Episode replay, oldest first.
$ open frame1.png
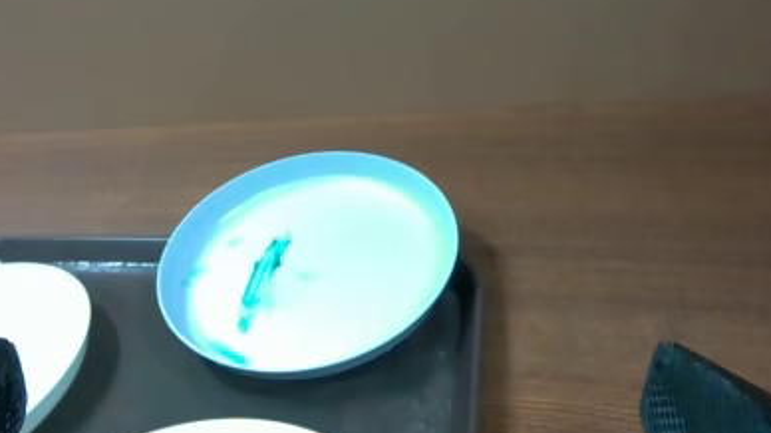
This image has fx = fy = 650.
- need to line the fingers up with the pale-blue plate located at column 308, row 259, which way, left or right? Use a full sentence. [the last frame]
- To center on the pale-blue plate located at column 308, row 259, the arm must translate left.
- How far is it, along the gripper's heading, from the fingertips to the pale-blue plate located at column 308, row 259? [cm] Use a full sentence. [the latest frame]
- The gripper's remaining advance to be level with the pale-blue plate located at column 308, row 259 is 26.7 cm.
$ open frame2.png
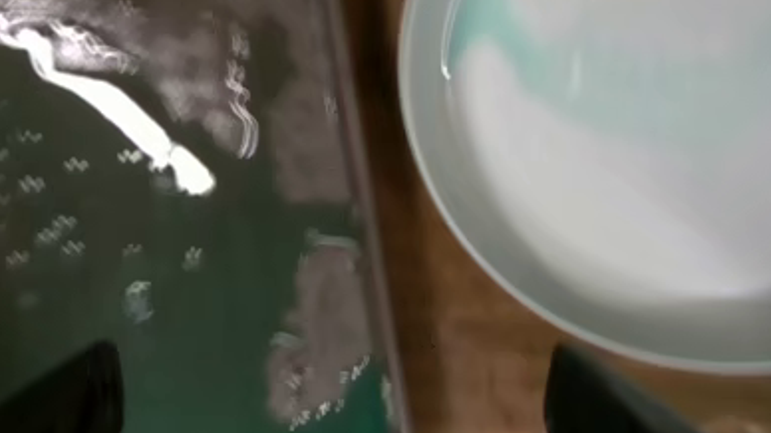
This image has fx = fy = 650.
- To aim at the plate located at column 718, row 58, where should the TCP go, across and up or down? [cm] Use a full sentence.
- In its own frame, the gripper should go toward the plate located at column 718, row 58 by 12.2 cm right and 0.8 cm up.
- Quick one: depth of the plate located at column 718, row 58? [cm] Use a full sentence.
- Measured from the camera, the plate located at column 718, row 58 is 20.5 cm away.
